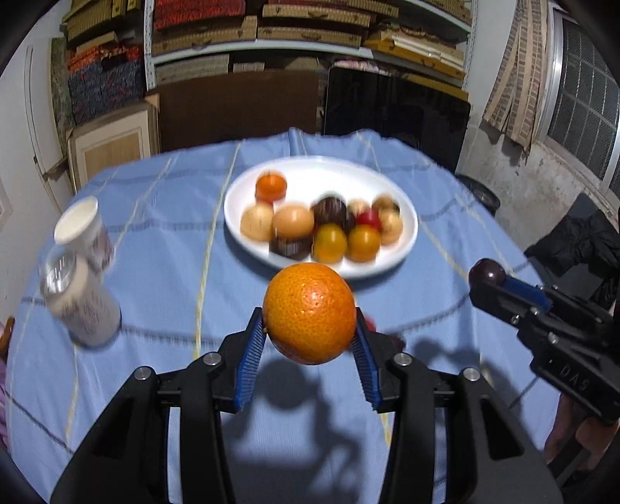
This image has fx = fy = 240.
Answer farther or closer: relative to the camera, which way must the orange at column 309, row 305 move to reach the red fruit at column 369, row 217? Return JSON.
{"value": "farther"}

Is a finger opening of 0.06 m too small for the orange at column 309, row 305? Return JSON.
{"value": false}

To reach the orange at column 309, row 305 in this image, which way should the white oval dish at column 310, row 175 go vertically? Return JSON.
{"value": "down"}

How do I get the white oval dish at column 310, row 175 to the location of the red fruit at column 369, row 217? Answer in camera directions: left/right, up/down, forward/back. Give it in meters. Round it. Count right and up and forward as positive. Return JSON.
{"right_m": 0.06, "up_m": -0.09, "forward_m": -0.12}

